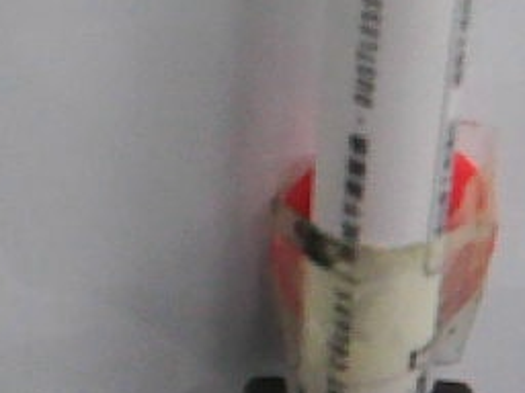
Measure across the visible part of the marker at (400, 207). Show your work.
Real size ≈ 1.4 cm
Edges: (313, 201), (448, 211)
Size in pixels = √((448 − 313)² + (211 − 201)²) = 135 px
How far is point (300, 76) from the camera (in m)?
0.126
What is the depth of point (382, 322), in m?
0.107
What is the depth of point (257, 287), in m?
0.134
